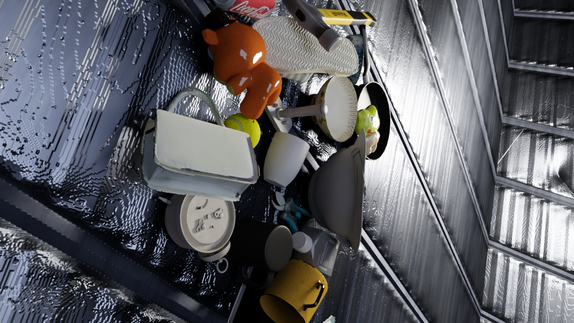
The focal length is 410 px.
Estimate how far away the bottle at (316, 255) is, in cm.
85.7
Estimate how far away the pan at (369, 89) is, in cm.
105.3
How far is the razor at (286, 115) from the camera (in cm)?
76.4
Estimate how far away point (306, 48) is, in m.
0.772
